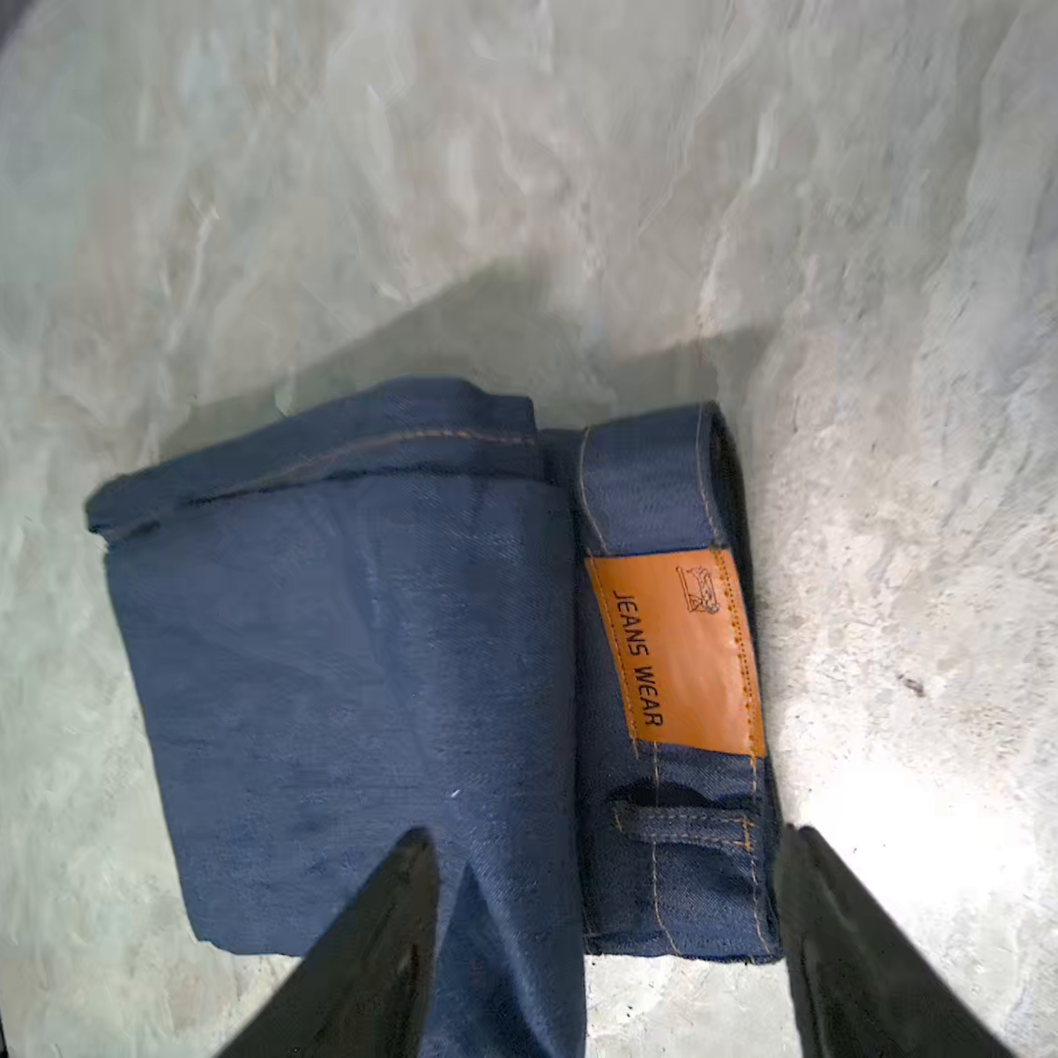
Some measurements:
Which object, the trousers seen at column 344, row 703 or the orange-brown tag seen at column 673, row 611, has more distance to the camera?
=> the trousers
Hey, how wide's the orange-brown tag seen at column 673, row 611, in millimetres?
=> 48 mm
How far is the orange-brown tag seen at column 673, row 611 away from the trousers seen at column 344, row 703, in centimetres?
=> 14.5 cm
